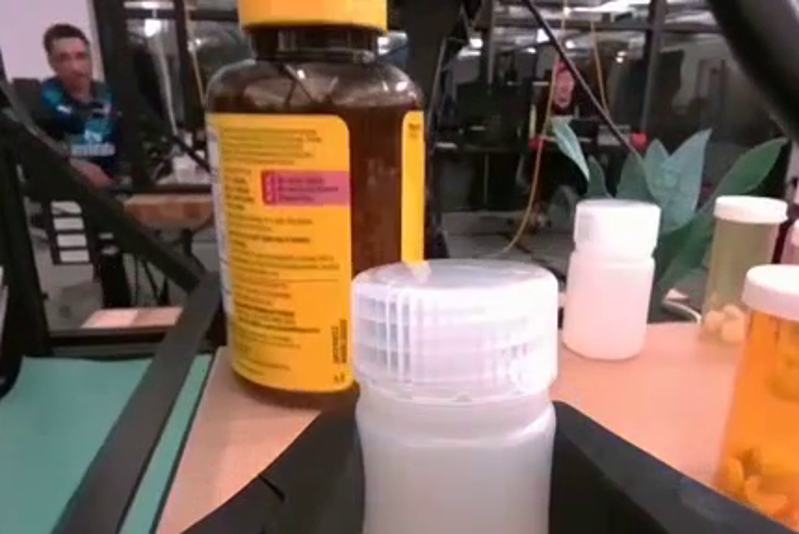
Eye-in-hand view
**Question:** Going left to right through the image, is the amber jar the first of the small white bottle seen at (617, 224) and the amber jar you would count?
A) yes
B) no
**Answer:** A) yes

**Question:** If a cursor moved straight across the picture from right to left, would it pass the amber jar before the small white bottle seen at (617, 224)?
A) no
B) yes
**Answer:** A) no

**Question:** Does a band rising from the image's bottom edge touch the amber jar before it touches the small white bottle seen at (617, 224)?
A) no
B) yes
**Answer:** A) no

